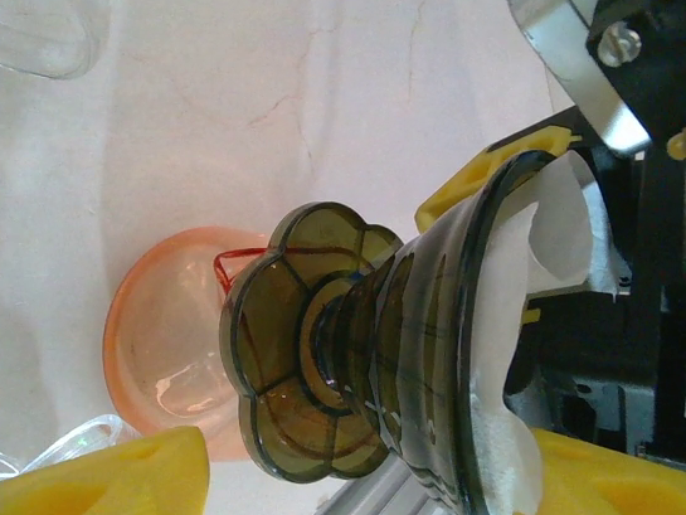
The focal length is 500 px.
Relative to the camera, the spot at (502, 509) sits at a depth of 3 inches.
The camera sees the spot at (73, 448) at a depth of 7 inches.
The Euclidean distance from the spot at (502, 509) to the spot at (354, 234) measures 4 inches.
